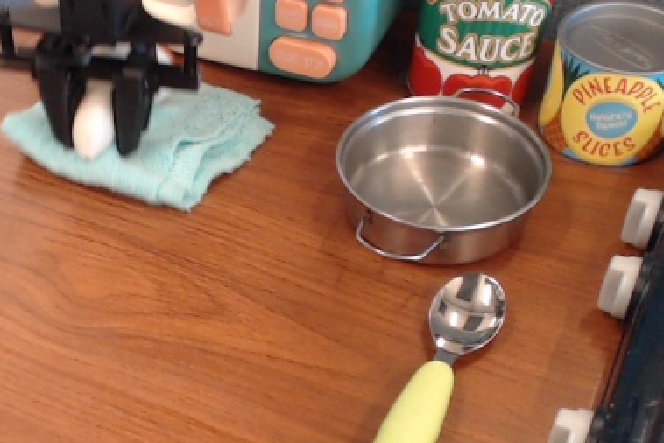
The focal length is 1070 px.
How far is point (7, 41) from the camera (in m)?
0.518
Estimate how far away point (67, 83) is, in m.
0.524
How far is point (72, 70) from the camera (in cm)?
52.0
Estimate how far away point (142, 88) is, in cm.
50.9
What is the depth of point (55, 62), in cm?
51.2
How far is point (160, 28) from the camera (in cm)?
50.4
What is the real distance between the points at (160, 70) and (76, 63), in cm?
4.2
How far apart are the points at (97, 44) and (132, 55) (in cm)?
1.8
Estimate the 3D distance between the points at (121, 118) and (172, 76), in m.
0.033
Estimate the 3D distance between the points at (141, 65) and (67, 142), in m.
0.062
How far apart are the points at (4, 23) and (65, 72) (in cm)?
3.6
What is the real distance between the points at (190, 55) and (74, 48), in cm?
6.3
